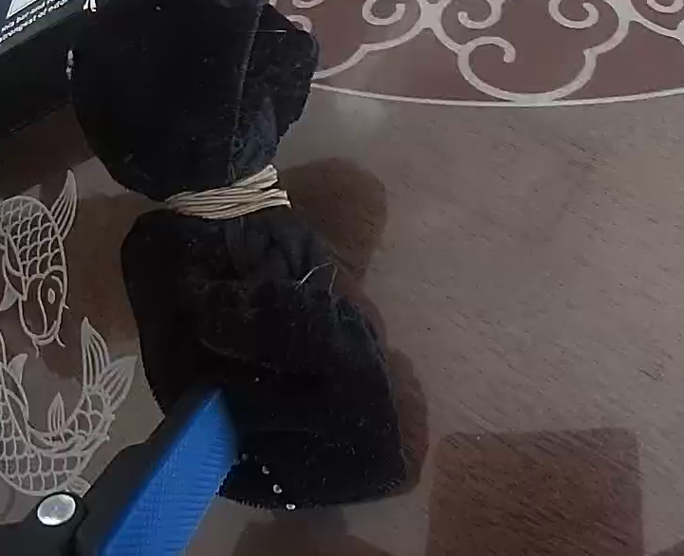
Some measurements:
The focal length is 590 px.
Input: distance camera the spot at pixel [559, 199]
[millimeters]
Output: About 128 millimeters.
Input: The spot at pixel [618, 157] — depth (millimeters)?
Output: About 127 millimeters.
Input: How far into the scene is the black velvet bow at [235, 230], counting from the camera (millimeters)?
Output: About 114 millimeters.
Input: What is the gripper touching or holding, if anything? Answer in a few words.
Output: a black velvety bow-shaped item
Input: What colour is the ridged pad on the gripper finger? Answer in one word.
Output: blue
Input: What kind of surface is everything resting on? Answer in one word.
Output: table
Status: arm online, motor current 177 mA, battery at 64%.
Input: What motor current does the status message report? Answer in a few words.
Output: 177 mA
